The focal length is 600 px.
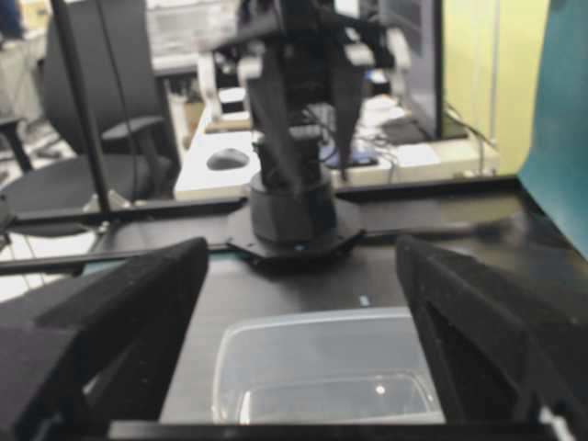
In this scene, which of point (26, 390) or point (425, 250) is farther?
point (425, 250)

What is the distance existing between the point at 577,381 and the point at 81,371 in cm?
7.3

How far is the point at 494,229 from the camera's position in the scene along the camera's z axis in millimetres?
786

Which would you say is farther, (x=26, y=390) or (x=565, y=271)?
(x=565, y=271)

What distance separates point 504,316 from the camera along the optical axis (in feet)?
0.324

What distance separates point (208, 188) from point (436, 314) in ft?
3.251

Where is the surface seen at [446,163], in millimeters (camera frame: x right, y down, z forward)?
(289, -122, 1104)

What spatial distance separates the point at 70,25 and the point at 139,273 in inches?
34.04

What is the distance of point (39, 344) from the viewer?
83mm

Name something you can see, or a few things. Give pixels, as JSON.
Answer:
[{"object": "container", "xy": [326, 372]}]

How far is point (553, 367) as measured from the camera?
8.3 cm

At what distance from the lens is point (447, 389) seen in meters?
0.127

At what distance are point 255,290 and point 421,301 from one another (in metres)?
0.587

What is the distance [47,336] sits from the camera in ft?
0.279

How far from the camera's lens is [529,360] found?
0.091 metres

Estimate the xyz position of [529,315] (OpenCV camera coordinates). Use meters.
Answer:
(0.037, 0.013, 0.093)

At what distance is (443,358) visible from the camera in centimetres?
13.0

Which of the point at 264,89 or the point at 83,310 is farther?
the point at 264,89
